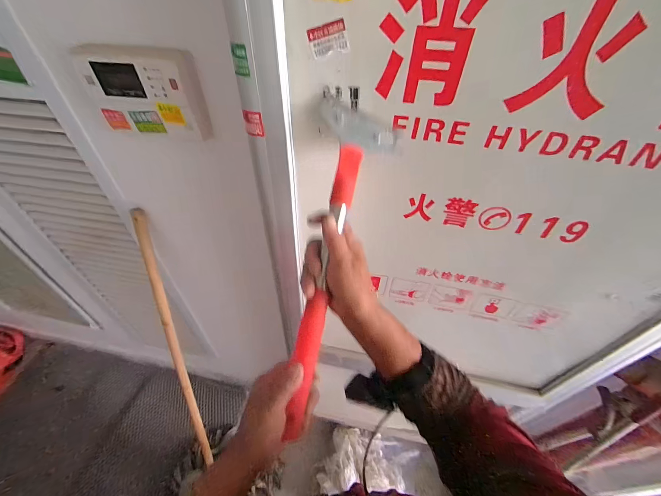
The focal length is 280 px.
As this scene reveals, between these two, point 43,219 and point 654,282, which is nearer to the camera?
point 654,282

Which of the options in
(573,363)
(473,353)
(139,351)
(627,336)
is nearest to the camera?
(627,336)

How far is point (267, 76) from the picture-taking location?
0.309m

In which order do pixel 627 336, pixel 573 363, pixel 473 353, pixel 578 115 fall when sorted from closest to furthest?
pixel 578 115, pixel 627 336, pixel 573 363, pixel 473 353

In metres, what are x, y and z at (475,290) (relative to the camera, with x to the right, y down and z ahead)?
(0.258, 0.076, 0.507)

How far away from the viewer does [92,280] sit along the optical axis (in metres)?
1.015

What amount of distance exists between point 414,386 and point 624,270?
35.6 cm

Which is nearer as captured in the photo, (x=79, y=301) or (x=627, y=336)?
(x=627, y=336)

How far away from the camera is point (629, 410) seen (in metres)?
0.684

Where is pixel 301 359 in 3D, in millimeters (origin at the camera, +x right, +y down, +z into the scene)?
(-33, 125, 319)

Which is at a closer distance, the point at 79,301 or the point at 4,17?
the point at 4,17

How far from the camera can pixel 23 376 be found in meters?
1.546

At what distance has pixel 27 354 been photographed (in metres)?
1.564

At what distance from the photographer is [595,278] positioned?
43.9cm

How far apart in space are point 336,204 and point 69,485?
182.0 cm

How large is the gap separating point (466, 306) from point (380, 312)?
0.295m

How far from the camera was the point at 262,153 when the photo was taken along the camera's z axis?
381 millimetres

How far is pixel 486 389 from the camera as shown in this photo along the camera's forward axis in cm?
76.4

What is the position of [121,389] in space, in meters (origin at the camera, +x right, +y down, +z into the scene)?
(-1.059, 0.719, 1.439)

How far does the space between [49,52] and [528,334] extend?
105.1 centimetres

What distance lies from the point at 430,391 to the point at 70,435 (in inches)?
72.24

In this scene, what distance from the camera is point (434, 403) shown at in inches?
13.20

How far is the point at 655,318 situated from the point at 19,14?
1083 millimetres
